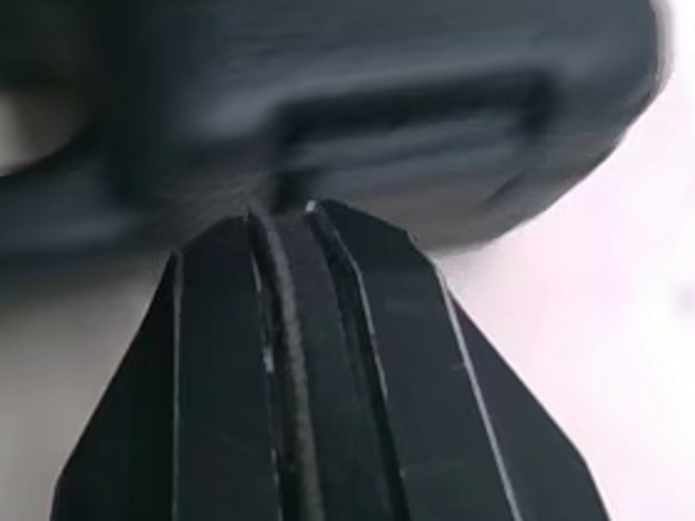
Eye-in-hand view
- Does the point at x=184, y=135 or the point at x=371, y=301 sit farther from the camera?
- The point at x=184, y=135.
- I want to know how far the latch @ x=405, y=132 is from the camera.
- 10.4 centimetres.
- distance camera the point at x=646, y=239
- 14.2 centimetres.
